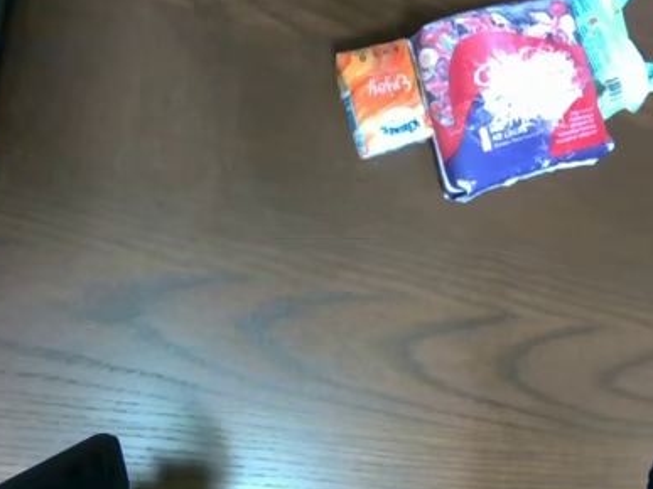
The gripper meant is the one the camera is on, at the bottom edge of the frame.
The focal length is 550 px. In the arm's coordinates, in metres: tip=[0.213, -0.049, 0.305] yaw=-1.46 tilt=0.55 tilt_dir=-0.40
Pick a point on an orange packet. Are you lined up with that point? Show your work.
Orange packet: at (377, 71)
Going straight down, the gripper lands at: (259, 323)
Offset right in the picture ≈ 0.074 m
Offset up in the picture ≈ 0.179 m
Picture right, in the arm's axes = (cos(yaw), sin(yaw)) = (cos(-1.46), sin(-1.46)) = (0.111, -0.994)
Picture up, in the arm's axes = (-sin(yaw), cos(yaw)) = (0.994, 0.111)
Move = offset right * picture right + offset up * picture up = 0.074 * (0.111, -0.994) + 0.179 * (0.994, 0.111) = (0.186, -0.054) m
New position = tip + move = (0.213, -0.049) + (0.186, -0.054) = (0.399, -0.103) m
Distance to move = sqrt(0.186^2 + (-0.054)^2) = 0.194 m
Lined up (within 0.02 m)? 0.194 >= 0.02, so no
